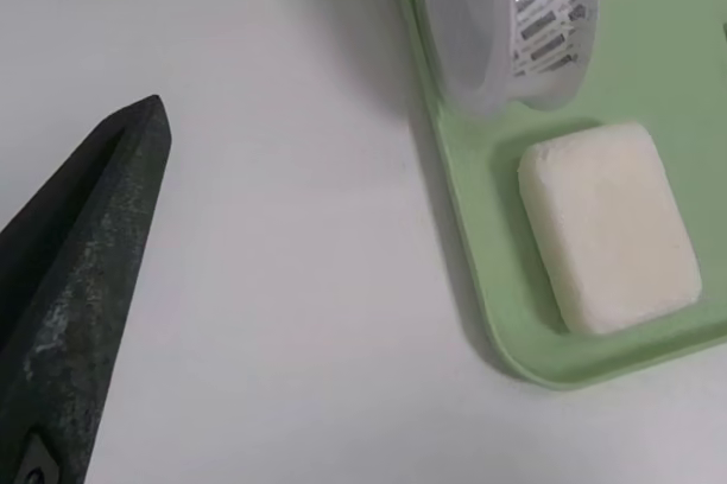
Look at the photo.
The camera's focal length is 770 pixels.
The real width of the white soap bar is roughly 6.3 cm.
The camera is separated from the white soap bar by 32.2 cm.
